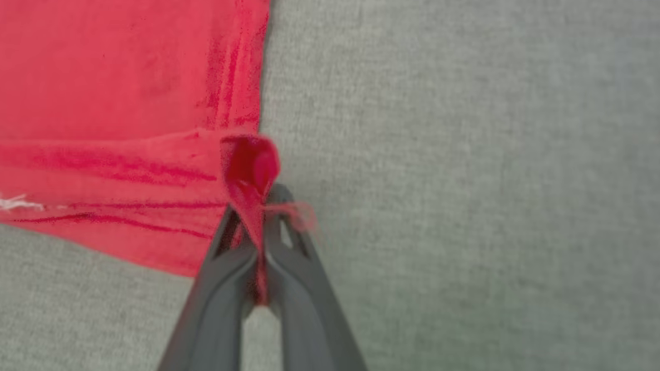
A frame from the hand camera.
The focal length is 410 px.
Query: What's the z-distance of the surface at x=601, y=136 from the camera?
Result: about 14.9 cm
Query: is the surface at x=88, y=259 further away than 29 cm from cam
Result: no
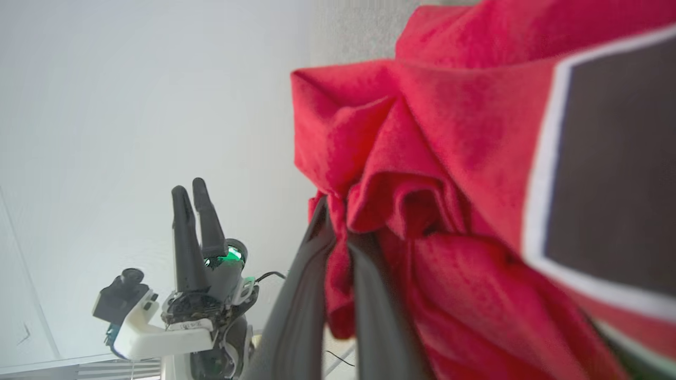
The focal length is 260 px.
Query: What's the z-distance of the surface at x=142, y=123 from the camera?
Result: about 58.0 cm
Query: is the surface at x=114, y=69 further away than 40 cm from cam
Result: yes
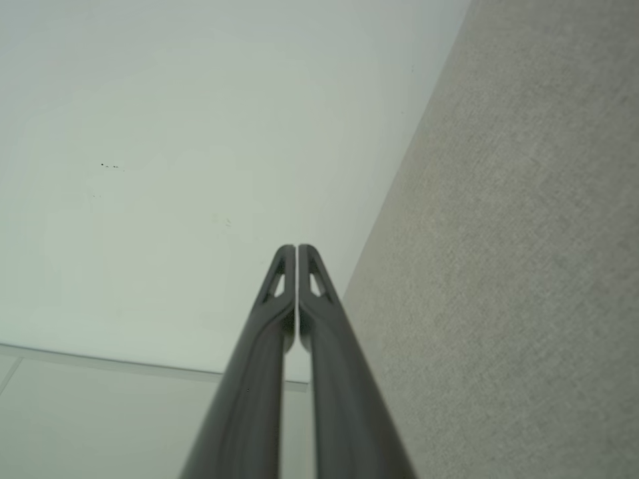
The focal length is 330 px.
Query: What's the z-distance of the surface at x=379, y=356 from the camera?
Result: about 36.4 cm
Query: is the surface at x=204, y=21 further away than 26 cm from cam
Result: yes
